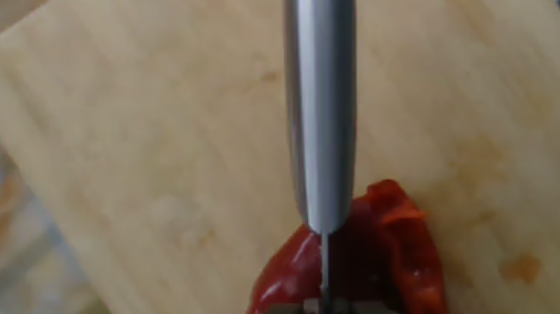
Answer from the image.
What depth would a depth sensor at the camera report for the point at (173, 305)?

about 302mm

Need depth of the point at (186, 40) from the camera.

about 301mm

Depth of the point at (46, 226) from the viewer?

about 325mm

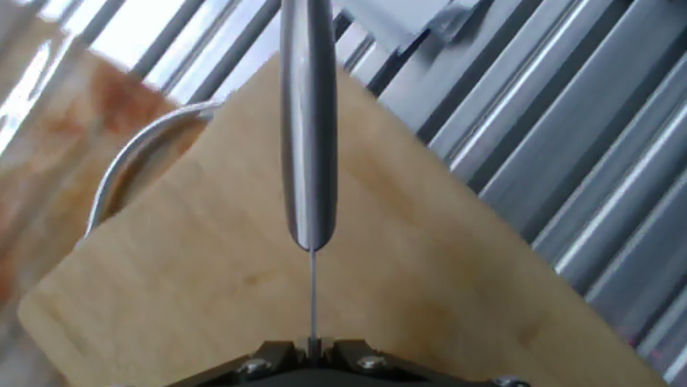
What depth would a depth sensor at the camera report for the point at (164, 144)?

about 339mm

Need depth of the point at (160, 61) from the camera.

about 352mm

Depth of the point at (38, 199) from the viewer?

about 349mm

